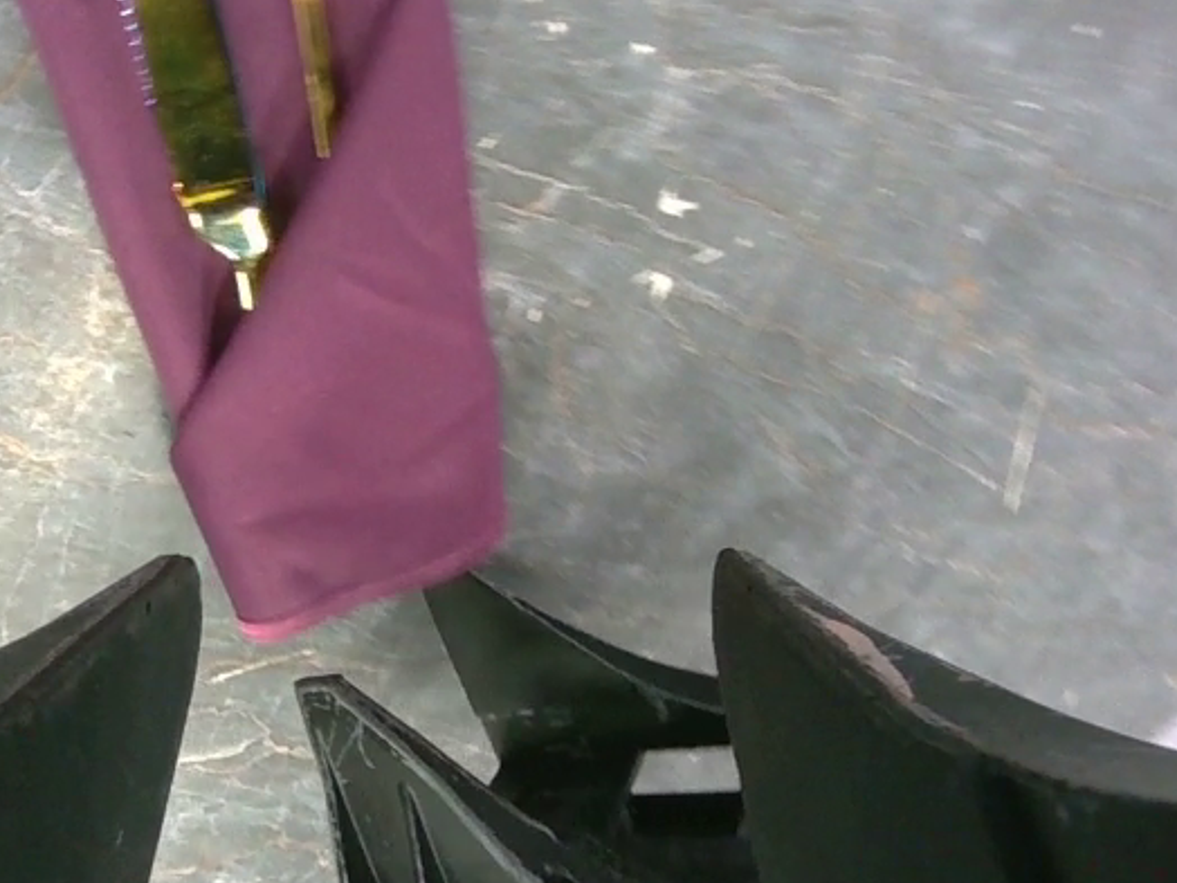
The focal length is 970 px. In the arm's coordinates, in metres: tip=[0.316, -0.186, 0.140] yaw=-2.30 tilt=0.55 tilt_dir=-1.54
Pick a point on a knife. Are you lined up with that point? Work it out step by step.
Knife: pixel (167, 14)
Spot straight below the gripper: (279, 341)
Error right in the image ≈ -0.014 m
Error up in the image ≈ 0.072 m
Image right, in the arm's axes = (cos(yaw), sin(yaw)) = (cos(-2.30), sin(-2.30)) = (-0.666, -0.746)
Image up, in the arm's axes = (-sin(yaw), cos(yaw)) = (0.746, -0.666)
Move = error right × image right + error up × image up = -0.014 × (-0.666, -0.746) + 0.072 × (0.746, -0.666) = (0.063, -0.038) m
Goal = tip + move = (0.316, -0.186) + (0.063, -0.038) = (0.379, -0.224) m
Length of the move = √(0.063² + (-0.038)²) = 0.074 m
Lined up (within 0.02 m)? 0.074 ≥ 0.02, so no
